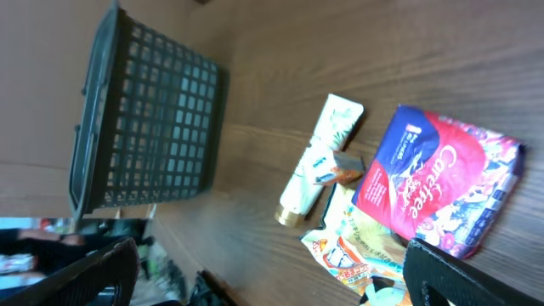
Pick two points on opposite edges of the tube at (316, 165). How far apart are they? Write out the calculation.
True span ≈ 20.8 cm
Edge pixels: (288, 225), (347, 99)
Span in pixels = √((347 − 288)² + (225 − 99)²) = 139 px
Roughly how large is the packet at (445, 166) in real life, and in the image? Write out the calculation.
True span ≈ 12.2 cm
Edge pixels: (410, 238), (467, 124)
Span in pixels = √((467 − 410)² + (238 − 124)²) = 127 px
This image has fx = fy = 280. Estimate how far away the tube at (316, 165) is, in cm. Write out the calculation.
Depth = focal length × true span / span in pixels = 280 × 20.8 / 139 = 41.9 cm
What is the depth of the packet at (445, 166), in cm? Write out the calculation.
Depth = focal length × true span / span in pixels = 280 × 12.2 / 127 = 26.9 cm
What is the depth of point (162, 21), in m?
0.930
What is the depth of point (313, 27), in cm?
50.2
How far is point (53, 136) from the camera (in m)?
0.812
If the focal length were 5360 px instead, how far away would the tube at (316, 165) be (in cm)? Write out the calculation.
Depth = focal length × true span / span in pixels = 5360 × 20.8 / 139 = 802.1 cm
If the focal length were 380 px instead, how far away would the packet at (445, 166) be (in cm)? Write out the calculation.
Depth = focal length × true span / span in pixels = 380 × 12.2 / 127 = 36.5 cm
